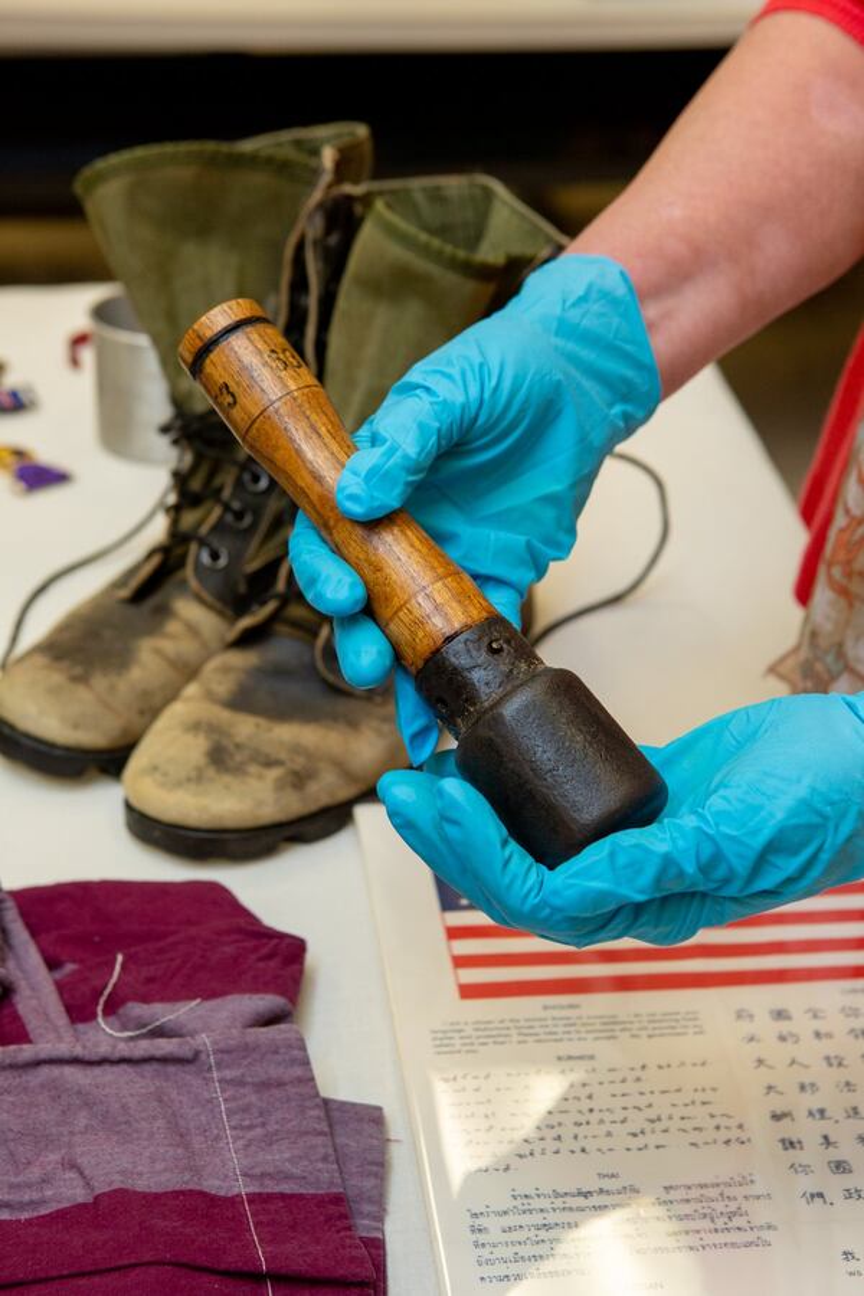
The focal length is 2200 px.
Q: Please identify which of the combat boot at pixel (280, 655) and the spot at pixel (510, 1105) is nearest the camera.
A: The spot at pixel (510, 1105).
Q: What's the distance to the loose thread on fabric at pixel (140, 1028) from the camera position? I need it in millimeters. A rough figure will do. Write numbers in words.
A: Seven hundred twelve millimetres.
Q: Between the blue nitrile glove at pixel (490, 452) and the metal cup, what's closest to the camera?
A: The blue nitrile glove.
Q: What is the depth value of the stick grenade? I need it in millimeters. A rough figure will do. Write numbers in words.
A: Six hundred sixty-four millimetres.
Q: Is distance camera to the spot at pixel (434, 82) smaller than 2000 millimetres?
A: Yes.
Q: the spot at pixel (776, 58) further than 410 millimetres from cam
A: Yes.
